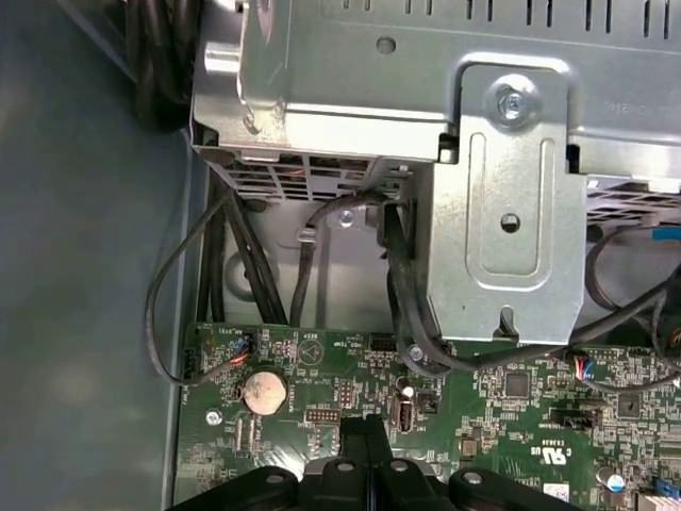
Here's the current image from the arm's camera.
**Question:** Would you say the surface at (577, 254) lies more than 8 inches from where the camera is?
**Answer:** no

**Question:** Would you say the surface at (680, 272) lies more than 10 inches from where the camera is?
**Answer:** no

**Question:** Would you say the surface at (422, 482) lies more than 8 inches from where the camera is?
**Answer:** no

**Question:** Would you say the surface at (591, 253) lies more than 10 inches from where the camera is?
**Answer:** no

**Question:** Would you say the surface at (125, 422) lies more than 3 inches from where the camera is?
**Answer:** yes

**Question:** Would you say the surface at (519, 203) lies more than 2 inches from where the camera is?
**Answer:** yes

